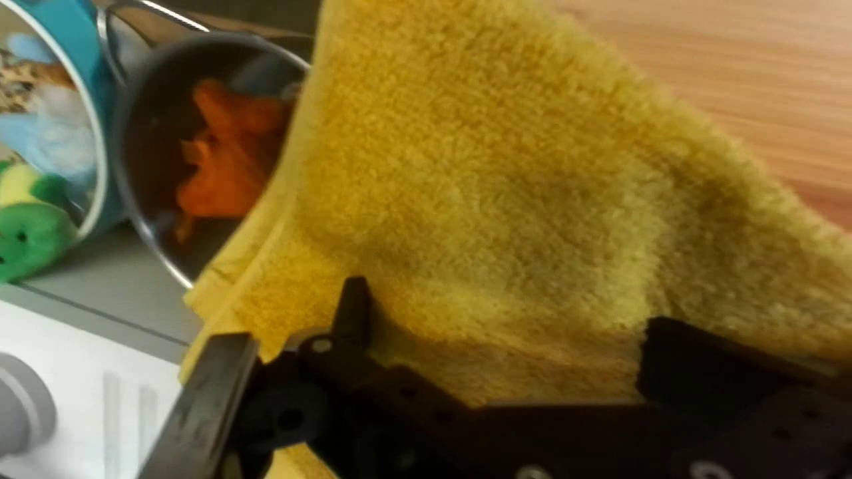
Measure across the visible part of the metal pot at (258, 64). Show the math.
Real size ≈ 10.5 cm
Opposite edges: (154, 252), (207, 26)
Size in pixels = √((207 - 154)² + (252 - 26)²) = 232 px
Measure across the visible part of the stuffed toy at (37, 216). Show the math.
Real size ≈ 5.0 cm
Opposite edges: (37, 171), (37, 271)
Size in pixels = 271 - 171 = 100 px
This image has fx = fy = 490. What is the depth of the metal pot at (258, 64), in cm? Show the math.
Depth = focal length · real size / size in pixels = 490 · 10.5 / 232 = 22.2 cm
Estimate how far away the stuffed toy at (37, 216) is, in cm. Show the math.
Depth = focal length · real size / size in pixels = 490 · 5.0 / 100 = 24.5 cm
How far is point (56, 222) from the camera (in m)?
0.23
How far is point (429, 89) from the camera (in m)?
0.13
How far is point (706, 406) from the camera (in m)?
0.12
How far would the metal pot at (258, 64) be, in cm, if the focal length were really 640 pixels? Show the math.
Depth = focal length · real size / size in pixels = 640 · 10.5 / 232 = 29.0 cm
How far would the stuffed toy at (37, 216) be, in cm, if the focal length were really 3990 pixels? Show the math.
Depth = focal length · real size / size in pixels = 3990 · 5.0 / 100 = 199.5 cm
